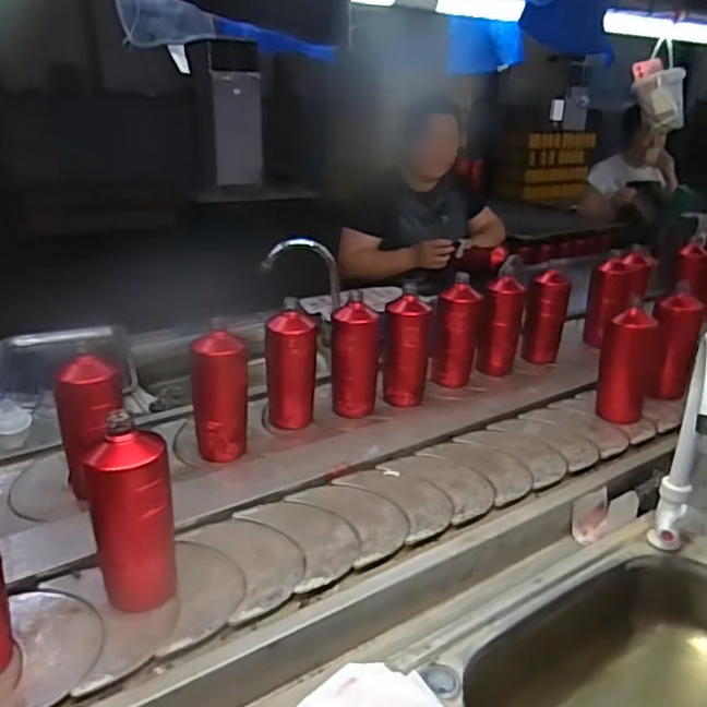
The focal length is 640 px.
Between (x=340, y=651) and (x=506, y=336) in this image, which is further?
(x=506, y=336)

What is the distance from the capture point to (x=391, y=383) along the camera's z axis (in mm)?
1131

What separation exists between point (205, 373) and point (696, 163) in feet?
7.523

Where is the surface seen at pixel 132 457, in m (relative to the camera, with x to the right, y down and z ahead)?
(-0.218, 0.103, 0.633)

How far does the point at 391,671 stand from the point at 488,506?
30.5 cm

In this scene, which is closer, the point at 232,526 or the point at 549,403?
the point at 232,526

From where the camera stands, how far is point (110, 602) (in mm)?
693

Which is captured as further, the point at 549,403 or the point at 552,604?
the point at 549,403

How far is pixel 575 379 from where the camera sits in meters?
1.263

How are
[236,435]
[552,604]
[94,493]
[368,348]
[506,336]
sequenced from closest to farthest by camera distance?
[94,493] → [552,604] → [236,435] → [368,348] → [506,336]

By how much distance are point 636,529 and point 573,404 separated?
0.330 metres

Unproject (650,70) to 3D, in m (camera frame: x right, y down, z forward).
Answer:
(0.754, -0.718, 1.624)

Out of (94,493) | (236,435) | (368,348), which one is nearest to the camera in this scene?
(94,493)

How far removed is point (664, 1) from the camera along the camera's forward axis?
194.3 cm

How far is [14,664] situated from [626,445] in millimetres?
882

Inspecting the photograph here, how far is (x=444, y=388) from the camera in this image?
1220 millimetres

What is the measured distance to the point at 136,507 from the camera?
2.099ft

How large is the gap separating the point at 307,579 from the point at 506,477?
0.361 meters

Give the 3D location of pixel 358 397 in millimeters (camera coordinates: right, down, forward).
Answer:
(8, 76, 1100)

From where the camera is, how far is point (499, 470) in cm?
95.4

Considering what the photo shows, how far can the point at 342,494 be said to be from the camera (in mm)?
885

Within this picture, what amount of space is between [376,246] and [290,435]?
1073 mm

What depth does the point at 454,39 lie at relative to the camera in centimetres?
131.6
